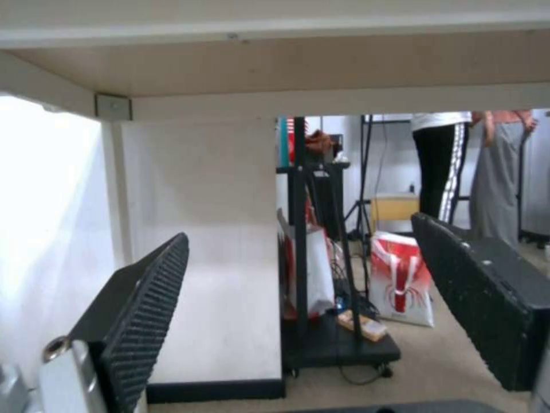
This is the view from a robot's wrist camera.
- farther target (the spot at (440,119), the spot at (107,339)): The spot at (440,119)
- farther-by the spot at (358,347) vs the spot at (473,280): 93 cm
- depth order the spot at (309,338) vs the spot at (85,240) - farther: The spot at (309,338)
- the spot at (260,392) depth: 91 cm
- est. distance the spot at (309,338) to the spot at (440,119): 130 cm
